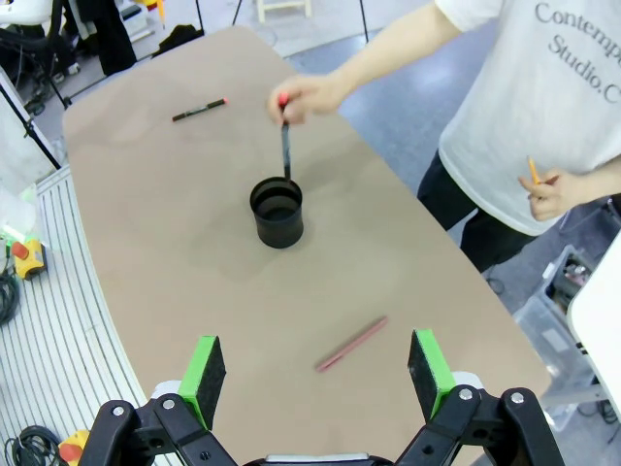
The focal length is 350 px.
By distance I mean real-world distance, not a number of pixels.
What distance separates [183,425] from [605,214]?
8.461 ft

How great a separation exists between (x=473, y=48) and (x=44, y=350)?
3.228 metres

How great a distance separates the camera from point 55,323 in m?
0.670

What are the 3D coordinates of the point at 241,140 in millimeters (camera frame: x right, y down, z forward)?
(-147, -214, 712)

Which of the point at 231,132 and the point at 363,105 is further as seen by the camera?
the point at 363,105

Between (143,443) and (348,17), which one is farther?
(348,17)

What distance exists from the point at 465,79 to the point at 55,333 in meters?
2.698

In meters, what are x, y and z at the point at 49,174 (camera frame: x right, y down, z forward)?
(-1.618, -0.422, 1.737)

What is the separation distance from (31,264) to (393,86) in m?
2.183

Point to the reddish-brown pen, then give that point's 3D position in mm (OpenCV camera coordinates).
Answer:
[351, 343], at (64, 157, 534)

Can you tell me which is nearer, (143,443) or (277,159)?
(143,443)

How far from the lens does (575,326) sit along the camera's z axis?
1.757ft

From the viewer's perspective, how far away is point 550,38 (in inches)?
14.71

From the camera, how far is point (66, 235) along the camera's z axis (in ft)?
2.514

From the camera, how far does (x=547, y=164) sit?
0.522 metres

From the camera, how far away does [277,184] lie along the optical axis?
562 mm

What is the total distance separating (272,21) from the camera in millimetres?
2444

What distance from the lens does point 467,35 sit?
2.473 meters
